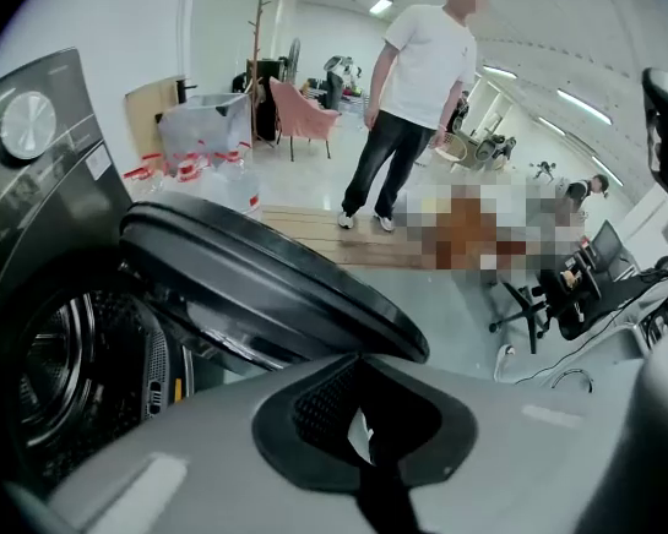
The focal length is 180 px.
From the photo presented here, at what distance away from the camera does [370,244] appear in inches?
49.12

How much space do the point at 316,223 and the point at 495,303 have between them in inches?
56.99

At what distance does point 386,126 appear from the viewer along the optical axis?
0.810 metres

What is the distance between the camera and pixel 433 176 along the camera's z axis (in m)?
2.565

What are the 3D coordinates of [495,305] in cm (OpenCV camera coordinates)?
(115.5, 28.3, 102.7)

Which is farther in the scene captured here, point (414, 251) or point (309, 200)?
point (309, 200)

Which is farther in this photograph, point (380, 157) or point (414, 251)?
point (414, 251)

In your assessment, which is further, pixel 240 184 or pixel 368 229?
pixel 368 229

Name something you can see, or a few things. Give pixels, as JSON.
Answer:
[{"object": "person", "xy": [416, 91]}, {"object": "drum", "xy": [68, 360]}]

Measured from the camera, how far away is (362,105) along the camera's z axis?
3.756 meters

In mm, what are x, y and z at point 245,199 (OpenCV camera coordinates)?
(-520, -394, 1013)

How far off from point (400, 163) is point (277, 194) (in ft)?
3.538

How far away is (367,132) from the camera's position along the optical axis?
10.282 ft

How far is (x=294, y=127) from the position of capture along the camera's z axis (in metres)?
1.699

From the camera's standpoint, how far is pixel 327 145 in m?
2.166

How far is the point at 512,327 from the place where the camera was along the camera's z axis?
0.950 meters

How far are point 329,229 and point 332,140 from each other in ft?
6.961

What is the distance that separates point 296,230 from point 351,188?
47.7cm
